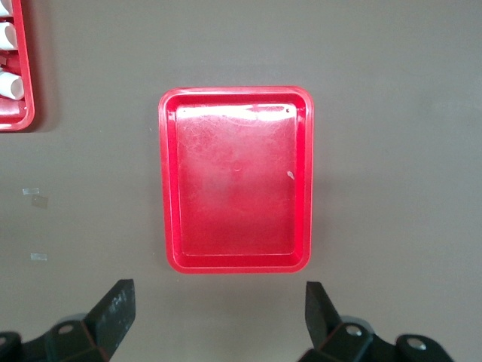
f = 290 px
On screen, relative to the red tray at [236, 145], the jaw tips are lower.
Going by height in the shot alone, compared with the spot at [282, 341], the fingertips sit higher.
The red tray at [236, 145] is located 39 cm from the end effector's fingertips.
